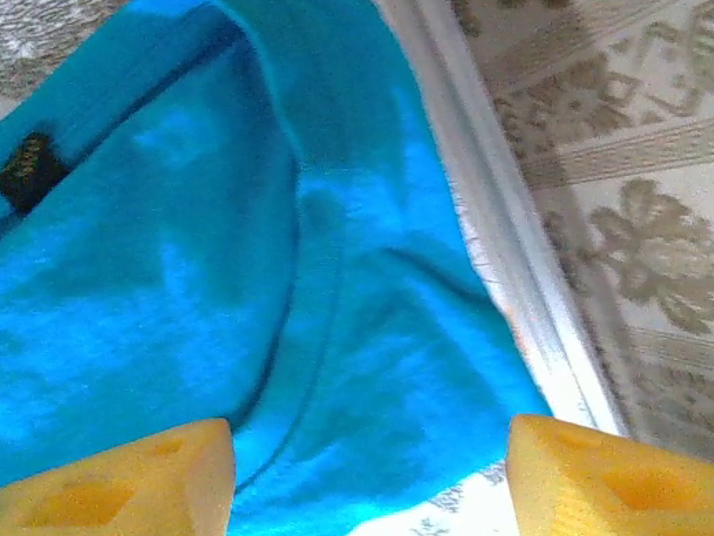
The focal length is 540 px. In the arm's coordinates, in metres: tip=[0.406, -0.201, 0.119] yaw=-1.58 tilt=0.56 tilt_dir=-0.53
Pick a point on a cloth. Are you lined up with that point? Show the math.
Cloth: pixel (240, 253)
Going straight down, the gripper lands at: (308, 379)
Offset right in the picture: about -0.017 m
Offset up in the picture: about 0.035 m
Picture right, in the arm's axes = (cos(yaw), sin(yaw)) = (cos(-1.58), sin(-1.58)) = (-0.009, -1.000)
Picture up, in the arm's axes = (-sin(yaw), cos(yaw)) = (1.000, -0.009)
Move = offset right * picture right + offset up * picture up = -0.017 * (-0.009, -1.000) + 0.035 * (1.000, -0.009) = (0.035, 0.017) m
Target = tip + move = (0.406, -0.201) + (0.035, 0.017) = (0.441, -0.184) m
Length of the move = sqrt(0.035^2 + 0.017^2) = 0.039 m
Lined up (within 0.02 m)? 0.039 >= 0.02, so no
